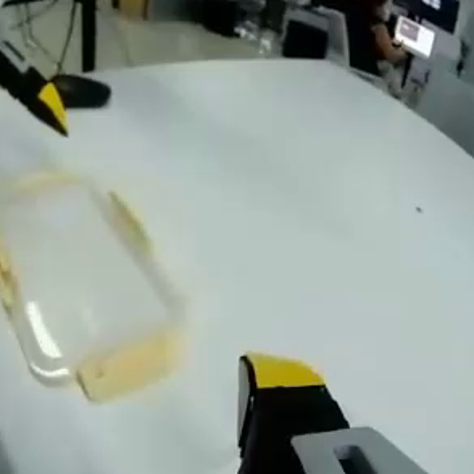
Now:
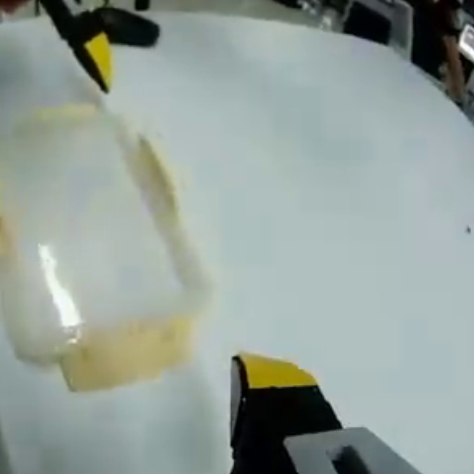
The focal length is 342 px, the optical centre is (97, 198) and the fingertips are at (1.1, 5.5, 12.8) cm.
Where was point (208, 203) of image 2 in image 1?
[175, 237]
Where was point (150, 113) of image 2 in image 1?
[113, 165]
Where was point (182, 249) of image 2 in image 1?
[158, 276]
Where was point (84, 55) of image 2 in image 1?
[39, 106]
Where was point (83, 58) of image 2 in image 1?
[38, 111]
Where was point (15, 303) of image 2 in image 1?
[30, 338]
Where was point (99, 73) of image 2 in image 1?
[55, 118]
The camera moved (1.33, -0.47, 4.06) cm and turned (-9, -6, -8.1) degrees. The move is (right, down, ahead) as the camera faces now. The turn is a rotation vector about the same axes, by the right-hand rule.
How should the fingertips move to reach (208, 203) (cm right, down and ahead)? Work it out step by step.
Same point in image 1: (175, 237)
Lens distortion: small
Corrected for the turn = (175, 237) rotated by (9, 6, 8.1) degrees = (210, 197)
Disparity in y = 197 - 203 = -6 px, too small to triangulate
Depth by eye ≈ 22.7 cm
Right of the camera ≈ 7.7 cm
Down from the camera ≈ 0.3 cm
From the fingertips = (right, down, depth) - fingertips = (7.7, 0.3, 22.7) - (1.1, 5.5, 12.8) = (6.6, -5.2, 9.9) cm
Between the fingers? no
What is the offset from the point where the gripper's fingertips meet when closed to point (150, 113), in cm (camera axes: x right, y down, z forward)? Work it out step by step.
Same point in image 1: (113, 165)
Lens distortion: small
Corrected for the turn = (113, 165) rotated by (9, 6, 8.1) degrees = (159, 114)
Disparity in x = 159 - 150 = 9 px, too small to triangulate
Depth by eye ≈ 29.0 cm
Right of the camera ≈ 4.7 cm
Down from the camera ≈ -7.5 cm
From the fingertips = (right, down, depth) - fingertips = (4.7, -7.5, 29.0) - (1.1, 5.5, 12.8) = (3.6, -13.0, 16.2) cm
Between the fingers? no
